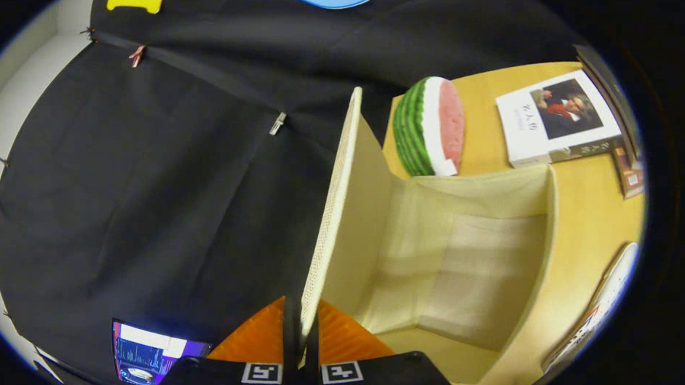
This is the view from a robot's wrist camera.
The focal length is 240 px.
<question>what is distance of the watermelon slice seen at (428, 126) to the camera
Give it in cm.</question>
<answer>42.2 centimetres</answer>
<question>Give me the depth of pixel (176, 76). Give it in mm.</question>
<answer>644 millimetres</answer>
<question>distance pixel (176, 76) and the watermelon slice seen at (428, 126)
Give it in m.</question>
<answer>0.887 metres</answer>
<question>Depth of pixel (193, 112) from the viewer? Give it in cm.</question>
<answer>69.1 centimetres</answer>
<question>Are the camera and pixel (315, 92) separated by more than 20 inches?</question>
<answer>Yes</answer>
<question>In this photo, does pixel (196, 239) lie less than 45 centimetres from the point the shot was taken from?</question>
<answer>No</answer>
